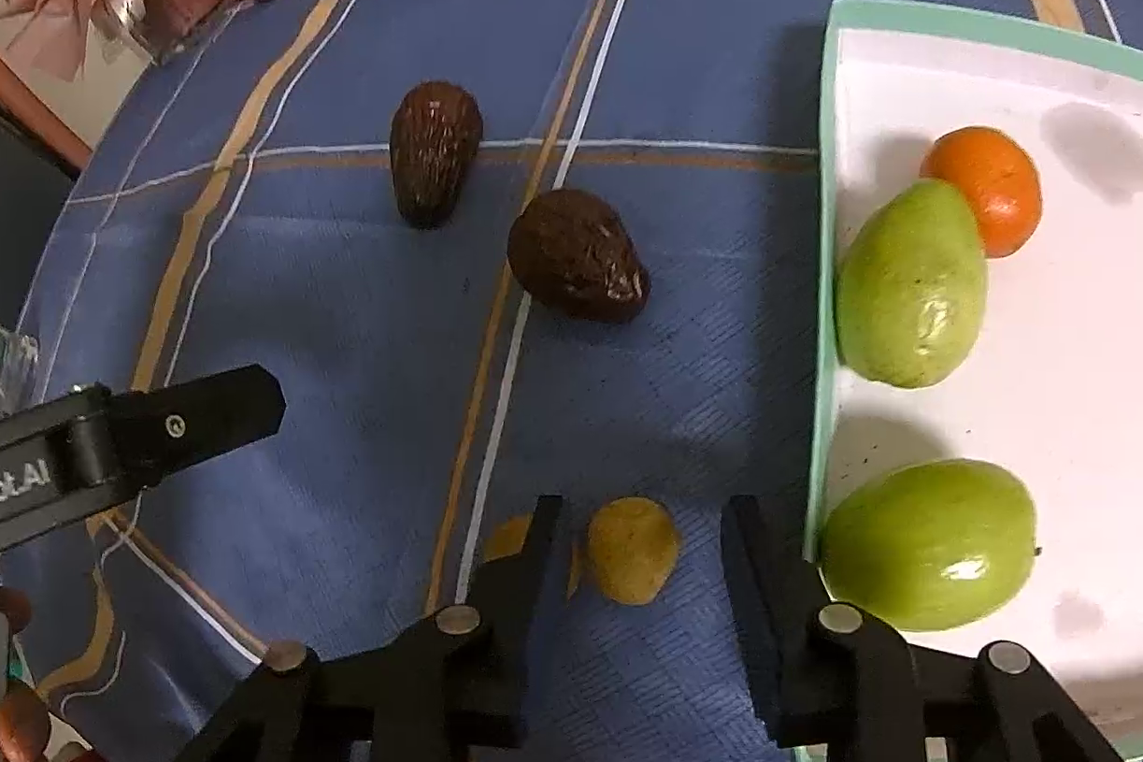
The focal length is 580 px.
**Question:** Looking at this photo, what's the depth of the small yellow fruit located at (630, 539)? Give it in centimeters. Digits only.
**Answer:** 13.0

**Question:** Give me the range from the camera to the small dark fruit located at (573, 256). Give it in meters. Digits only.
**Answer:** 0.155

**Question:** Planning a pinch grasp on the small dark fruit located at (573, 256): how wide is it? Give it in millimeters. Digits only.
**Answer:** 33

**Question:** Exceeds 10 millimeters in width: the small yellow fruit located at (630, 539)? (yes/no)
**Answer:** yes

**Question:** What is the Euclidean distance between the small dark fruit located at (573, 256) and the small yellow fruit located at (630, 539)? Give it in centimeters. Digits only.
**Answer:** 7.6

